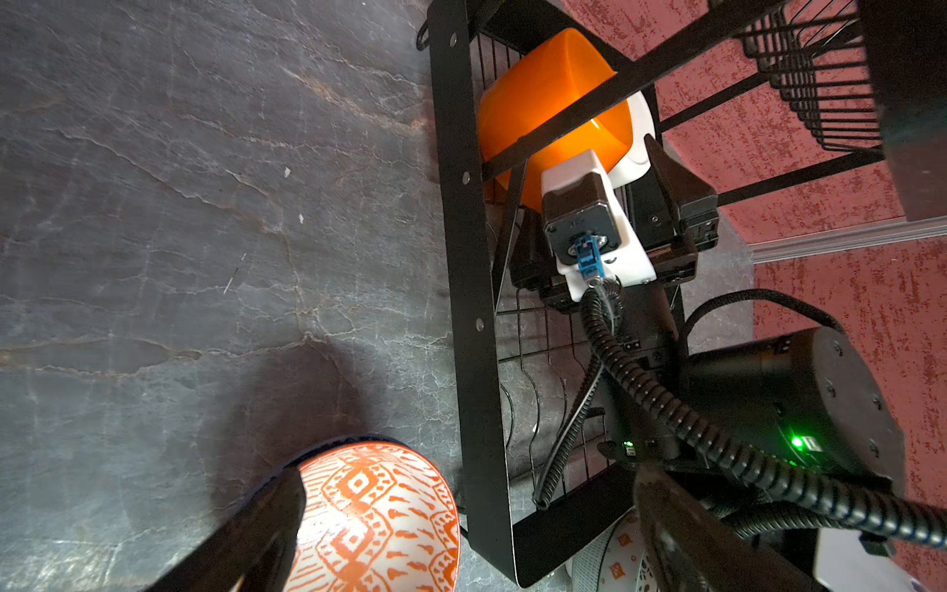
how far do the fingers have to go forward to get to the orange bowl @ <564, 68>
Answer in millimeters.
198 mm

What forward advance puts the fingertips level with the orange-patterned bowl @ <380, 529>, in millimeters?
60 mm

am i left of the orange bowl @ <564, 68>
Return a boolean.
True

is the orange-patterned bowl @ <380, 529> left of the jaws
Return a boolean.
True

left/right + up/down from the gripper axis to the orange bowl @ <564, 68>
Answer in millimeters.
Right 66 mm, up 114 mm

